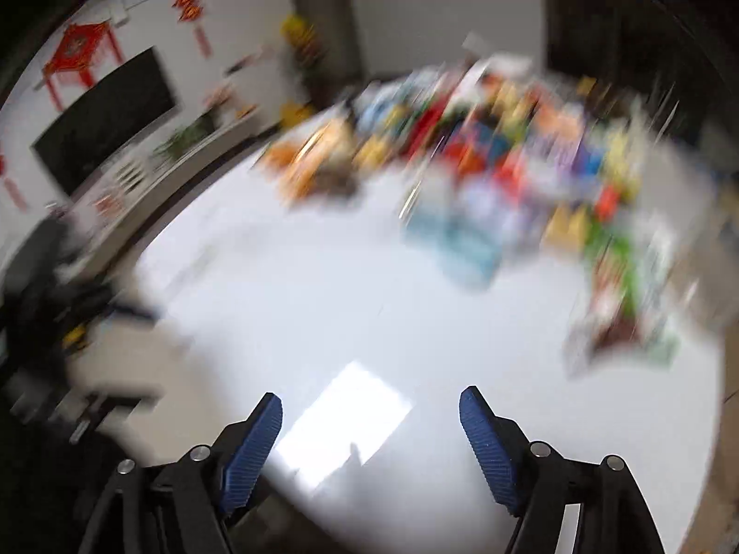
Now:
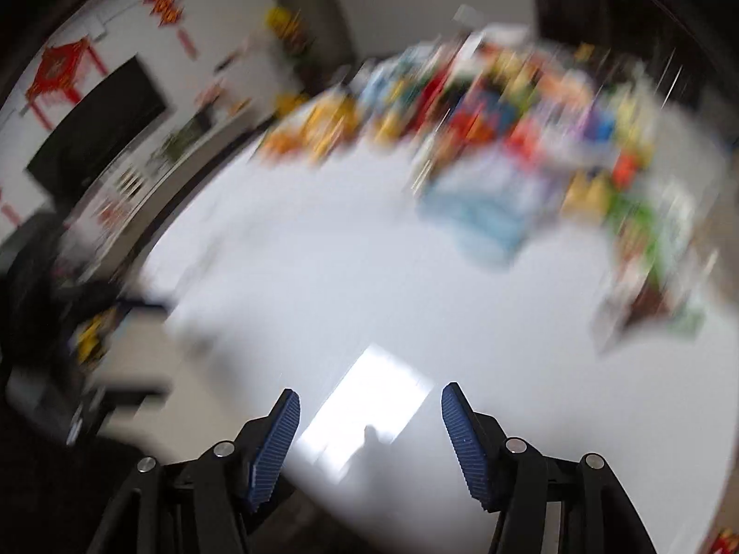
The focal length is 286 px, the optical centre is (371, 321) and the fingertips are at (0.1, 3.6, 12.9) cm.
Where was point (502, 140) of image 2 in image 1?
[491, 171]
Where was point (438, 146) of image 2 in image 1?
[429, 173]
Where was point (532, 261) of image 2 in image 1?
[510, 287]
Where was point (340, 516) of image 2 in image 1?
[324, 526]
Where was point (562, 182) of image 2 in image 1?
[544, 213]
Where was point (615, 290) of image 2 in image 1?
[587, 317]
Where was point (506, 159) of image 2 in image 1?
[494, 189]
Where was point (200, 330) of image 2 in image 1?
[189, 334]
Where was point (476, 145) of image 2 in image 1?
[466, 174]
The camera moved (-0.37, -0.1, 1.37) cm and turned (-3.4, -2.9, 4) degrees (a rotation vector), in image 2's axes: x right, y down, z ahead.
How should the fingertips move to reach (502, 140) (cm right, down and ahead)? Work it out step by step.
In image 1: (491, 171)
Lens distortion: too large to triangulate
Depth ≈ 22.0 cm
Right of the camera ≈ 13.0 cm
Down from the camera ≈ -18.0 cm
Offset = (right, down, depth) - fingertips = (13.0, -18.0, 22.0) - (0.1, 3.6, 12.9) = (12.9, -21.6, 9.1) cm
Between the fingers? no
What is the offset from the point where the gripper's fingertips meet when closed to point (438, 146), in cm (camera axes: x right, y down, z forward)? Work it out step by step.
In image 1: (429, 173)
Lens distortion: too large to triangulate
Depth ≈ 23.4 cm
Right of the camera ≈ 6.5 cm
Down from the camera ≈ -17.0 cm
Offset = (right, down, depth) - fingertips = (6.5, -17.0, 23.4) - (0.1, 3.6, 12.9) = (6.4, -20.6, 10.5) cm
Between the fingers? no
